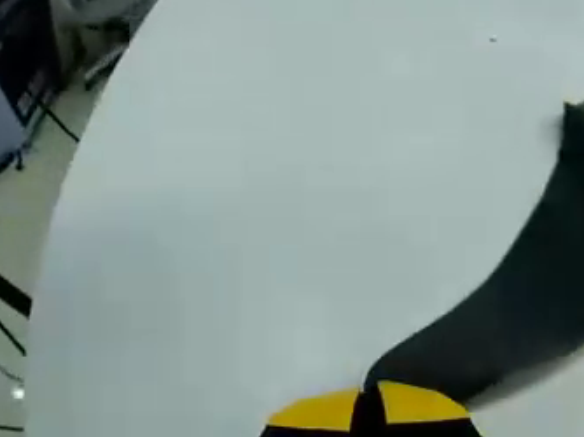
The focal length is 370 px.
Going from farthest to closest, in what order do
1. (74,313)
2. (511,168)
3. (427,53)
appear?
(427,53), (511,168), (74,313)

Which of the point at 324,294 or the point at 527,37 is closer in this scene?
the point at 324,294

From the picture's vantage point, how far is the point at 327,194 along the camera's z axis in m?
0.264

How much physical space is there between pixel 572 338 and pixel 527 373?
0.036 meters

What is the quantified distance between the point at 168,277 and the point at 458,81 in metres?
0.323

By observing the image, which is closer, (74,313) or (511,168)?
(74,313)

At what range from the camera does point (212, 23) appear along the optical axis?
45.3cm

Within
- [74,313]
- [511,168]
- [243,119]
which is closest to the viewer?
[74,313]

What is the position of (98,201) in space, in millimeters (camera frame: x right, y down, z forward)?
(-166, -13, 286)

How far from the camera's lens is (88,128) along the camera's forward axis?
0.348 metres

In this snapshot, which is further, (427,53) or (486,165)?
(427,53)

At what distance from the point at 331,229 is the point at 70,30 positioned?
235.1cm

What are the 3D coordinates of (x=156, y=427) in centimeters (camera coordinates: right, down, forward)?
(-8.5, 12.0, 18.3)

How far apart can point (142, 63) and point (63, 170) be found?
4.433ft

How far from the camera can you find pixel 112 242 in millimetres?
261

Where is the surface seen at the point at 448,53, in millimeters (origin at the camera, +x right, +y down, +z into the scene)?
(172, -191, 367)

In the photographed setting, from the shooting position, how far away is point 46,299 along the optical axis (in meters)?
0.238

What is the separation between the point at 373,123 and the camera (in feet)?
0.998

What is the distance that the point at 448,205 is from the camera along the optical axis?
0.815 ft

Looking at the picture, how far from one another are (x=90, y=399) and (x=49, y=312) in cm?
7.8

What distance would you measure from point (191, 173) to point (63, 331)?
6.23 inches

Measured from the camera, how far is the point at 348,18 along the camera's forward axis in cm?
43.0

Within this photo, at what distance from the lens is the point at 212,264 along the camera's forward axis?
0.241 meters
